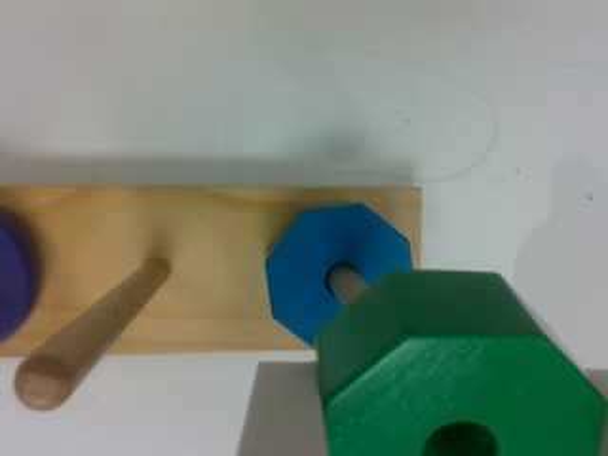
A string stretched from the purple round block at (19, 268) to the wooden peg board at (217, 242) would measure 9 cm.
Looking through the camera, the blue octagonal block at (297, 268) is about 27 cm away.
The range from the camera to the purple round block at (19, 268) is 28 cm.
